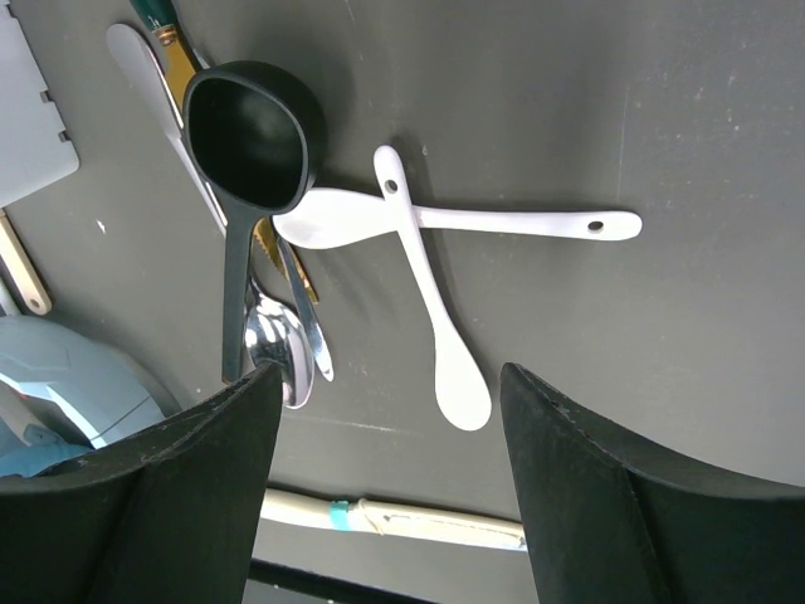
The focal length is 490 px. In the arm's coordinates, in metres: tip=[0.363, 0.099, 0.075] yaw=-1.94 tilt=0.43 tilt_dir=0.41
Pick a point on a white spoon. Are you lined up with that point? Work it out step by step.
White spoon: pixel (462, 393)
Where the gripper would land: (432, 289)
Error right in the picture: about 0.015 m
Error up in the picture: about -0.050 m
Picture right, in the arm's axes = (cos(yaw), sin(yaw)) = (cos(-1.94), sin(-1.94)) = (-0.361, -0.933)
Picture up, in the arm's axes = (-sin(yaw), cos(yaw)) = (0.933, -0.361)
Move = error right * picture right + error up * picture up = 0.015 * (-0.361, -0.933) + (-0.050) * (0.933, -0.361) = (-0.052, 0.004) m
Target = tip + move = (0.363, 0.099) + (-0.052, 0.004) = (0.311, 0.103) m
Distance to move = sqrt((-0.052)^2 + 0.004^2) = 0.052 m
Lined up (within 0.02 m)? 0.052 >= 0.02, so no
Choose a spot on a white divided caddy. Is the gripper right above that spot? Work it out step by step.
White divided caddy: pixel (38, 156)
Where the gripper would land: (432, 289)
Error right in the picture: about -0.161 m
Error up in the picture: about 0.040 m
Picture right, in the arm's axes = (cos(yaw), sin(yaw)) = (cos(-1.94), sin(-1.94)) = (-0.361, -0.933)
Picture up, in the arm's axes = (-sin(yaw), cos(yaw)) = (0.933, -0.361)
Move = error right * picture right + error up * picture up = -0.161 * (-0.361, -0.933) + 0.040 * (0.933, -0.361) = (0.095, 0.136) m
Target = tip + move = (0.363, 0.099) + (0.095, 0.136) = (0.458, 0.235) m
Distance to move = sqrt(0.095^2 + 0.136^2) = 0.166 m
Lined up (within 0.02 m)? 0.166 >= 0.02, so no
